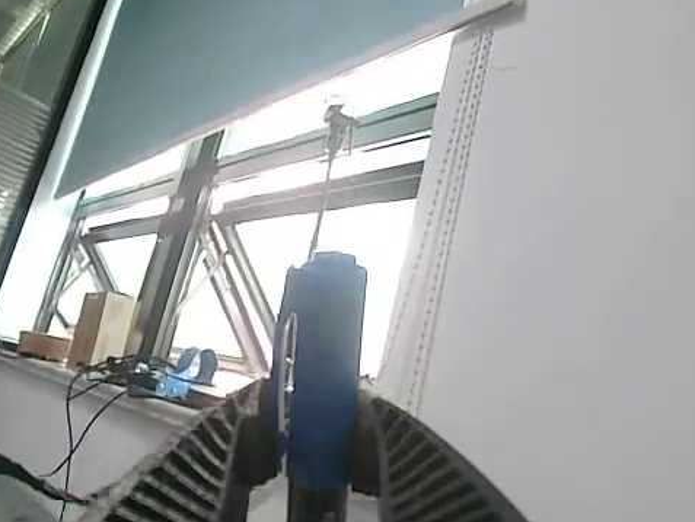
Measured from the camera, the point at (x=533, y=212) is 60.9 cm away.
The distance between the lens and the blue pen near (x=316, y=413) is 12.1 cm.
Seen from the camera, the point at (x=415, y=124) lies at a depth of 93.1 cm.
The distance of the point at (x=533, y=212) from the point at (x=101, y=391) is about 84.4 cm.
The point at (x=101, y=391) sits 114.0 cm from the camera.
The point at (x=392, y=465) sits 10.1 cm from the camera.
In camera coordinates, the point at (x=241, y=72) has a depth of 119.5 cm.
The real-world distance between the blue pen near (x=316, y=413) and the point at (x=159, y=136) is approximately 138.0 cm.
